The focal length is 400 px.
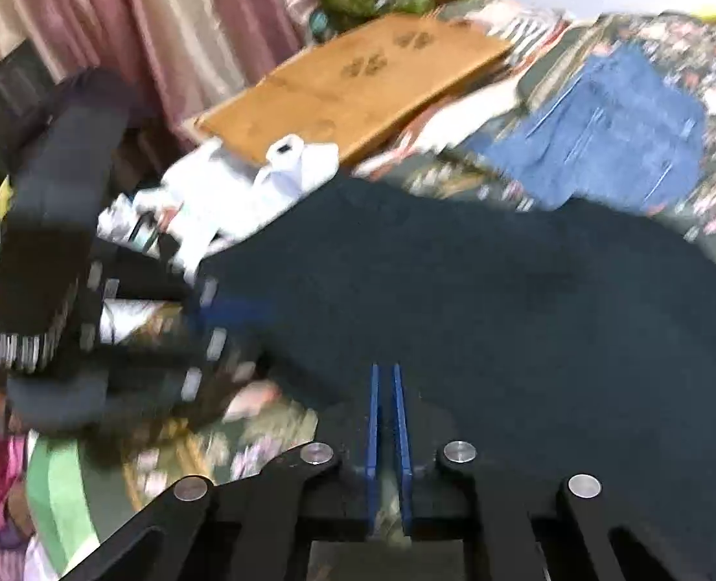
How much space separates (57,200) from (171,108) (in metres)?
1.480

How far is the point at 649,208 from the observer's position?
1.066 ft

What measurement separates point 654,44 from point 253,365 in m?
0.716

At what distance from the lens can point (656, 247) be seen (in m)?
0.211

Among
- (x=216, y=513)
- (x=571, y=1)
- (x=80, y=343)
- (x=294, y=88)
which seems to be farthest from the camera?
(x=571, y=1)

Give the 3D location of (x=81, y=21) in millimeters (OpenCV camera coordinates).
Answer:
(-1002, -936, 919)

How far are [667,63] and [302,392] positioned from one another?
67.6 centimetres

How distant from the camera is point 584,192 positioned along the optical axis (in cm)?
37.4

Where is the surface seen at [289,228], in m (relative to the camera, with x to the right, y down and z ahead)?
(-0.061, -0.055, 0.354)

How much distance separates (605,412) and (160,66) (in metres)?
1.561

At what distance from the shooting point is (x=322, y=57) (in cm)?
68.5

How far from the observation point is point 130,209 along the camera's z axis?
25.81 inches

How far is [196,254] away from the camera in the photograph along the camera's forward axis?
58.1 cm

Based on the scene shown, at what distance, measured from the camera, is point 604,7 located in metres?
0.982

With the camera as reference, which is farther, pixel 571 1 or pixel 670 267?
pixel 571 1

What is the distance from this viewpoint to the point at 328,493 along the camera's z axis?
0.237 feet

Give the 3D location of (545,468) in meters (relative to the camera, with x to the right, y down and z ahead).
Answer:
(0.070, 0.068, 0.129)

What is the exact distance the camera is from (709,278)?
18.2 cm

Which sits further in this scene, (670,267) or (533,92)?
(533,92)

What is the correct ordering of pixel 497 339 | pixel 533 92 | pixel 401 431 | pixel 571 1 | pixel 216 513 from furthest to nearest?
pixel 571 1 → pixel 533 92 → pixel 497 339 → pixel 401 431 → pixel 216 513

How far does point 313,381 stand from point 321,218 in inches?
7.64

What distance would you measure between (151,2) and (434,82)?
119.1cm

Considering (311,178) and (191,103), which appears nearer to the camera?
(311,178)
